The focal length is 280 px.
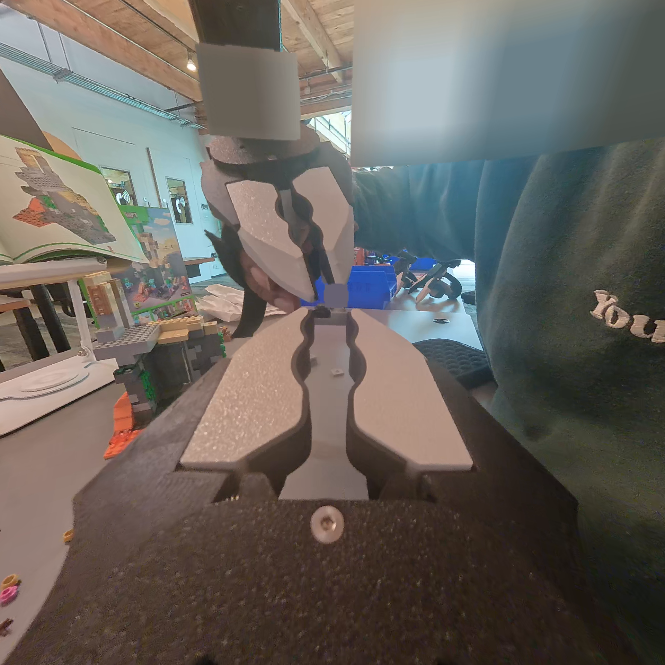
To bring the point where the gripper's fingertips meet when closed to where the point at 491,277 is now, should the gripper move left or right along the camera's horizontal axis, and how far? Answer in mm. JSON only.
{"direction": "right", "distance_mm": 160}

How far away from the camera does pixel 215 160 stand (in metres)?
0.17

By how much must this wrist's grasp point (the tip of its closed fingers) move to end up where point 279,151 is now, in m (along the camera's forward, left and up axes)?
(0.034, 0.032, 0.106)

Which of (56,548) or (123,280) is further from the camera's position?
(123,280)

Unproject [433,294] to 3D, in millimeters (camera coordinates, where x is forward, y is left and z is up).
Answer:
(834, -301, 112)

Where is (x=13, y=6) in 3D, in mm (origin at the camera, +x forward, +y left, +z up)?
(2873, 3287, 3358)

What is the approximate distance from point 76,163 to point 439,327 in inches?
28.13

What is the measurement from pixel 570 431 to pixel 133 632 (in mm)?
231

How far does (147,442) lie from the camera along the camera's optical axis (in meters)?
0.07

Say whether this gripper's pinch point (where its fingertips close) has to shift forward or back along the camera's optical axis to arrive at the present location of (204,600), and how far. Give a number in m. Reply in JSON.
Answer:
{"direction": "back", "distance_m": 0.103}

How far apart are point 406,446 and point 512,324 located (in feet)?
0.69

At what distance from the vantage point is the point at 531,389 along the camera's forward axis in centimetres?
21.5

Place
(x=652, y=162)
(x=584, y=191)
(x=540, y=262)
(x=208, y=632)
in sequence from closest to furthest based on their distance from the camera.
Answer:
(x=208, y=632)
(x=652, y=162)
(x=584, y=191)
(x=540, y=262)

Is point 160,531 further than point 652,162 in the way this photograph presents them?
No

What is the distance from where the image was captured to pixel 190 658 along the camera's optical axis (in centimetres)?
3.6

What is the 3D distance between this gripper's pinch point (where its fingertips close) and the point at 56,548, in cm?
25.0

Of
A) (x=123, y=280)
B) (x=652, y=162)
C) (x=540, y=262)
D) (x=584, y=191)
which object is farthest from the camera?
(x=123, y=280)

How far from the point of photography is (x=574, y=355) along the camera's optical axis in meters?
0.18

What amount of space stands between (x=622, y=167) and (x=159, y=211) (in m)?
0.76

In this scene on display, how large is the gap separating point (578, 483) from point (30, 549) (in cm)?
35.4

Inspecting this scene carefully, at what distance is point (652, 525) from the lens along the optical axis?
0.12m

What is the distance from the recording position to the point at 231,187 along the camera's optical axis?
16.3cm

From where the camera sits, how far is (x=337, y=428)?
29.6 centimetres

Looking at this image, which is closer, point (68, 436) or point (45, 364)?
point (68, 436)

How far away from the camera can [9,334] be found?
296.7cm

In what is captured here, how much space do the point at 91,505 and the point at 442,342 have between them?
45.9 cm

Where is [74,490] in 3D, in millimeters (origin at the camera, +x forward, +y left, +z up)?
(236, 218, -134)
